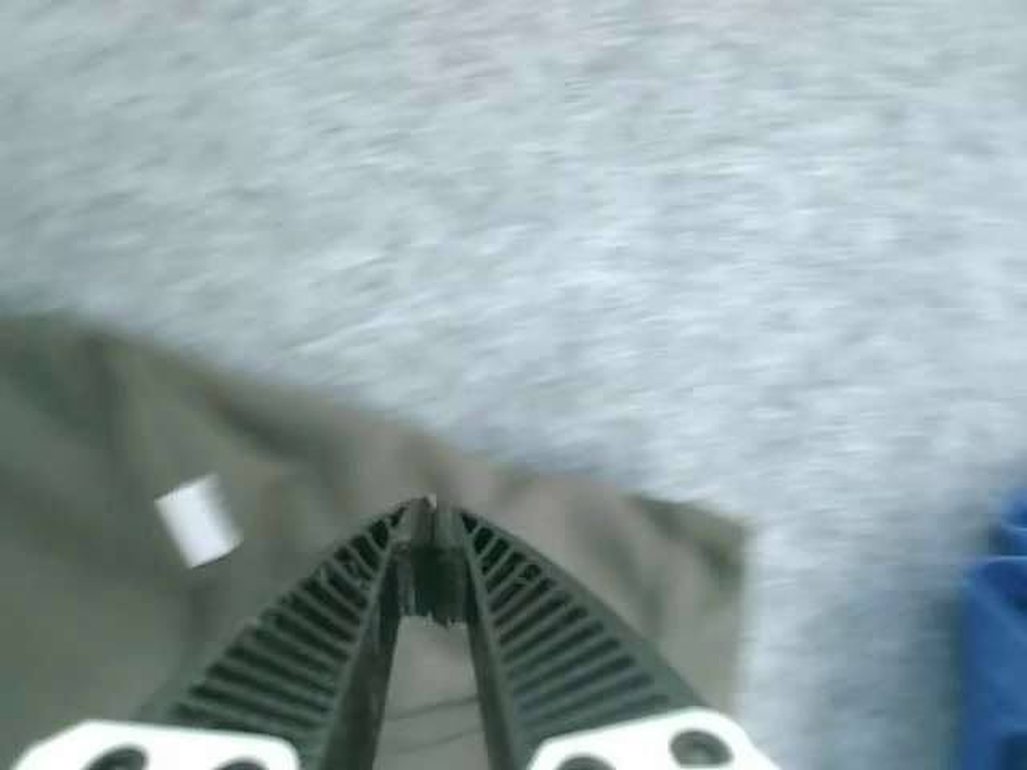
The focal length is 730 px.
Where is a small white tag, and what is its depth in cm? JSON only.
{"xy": [198, 520], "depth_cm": 17.6}
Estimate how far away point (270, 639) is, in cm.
9.0
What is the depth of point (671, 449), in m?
0.19
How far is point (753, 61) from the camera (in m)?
0.21
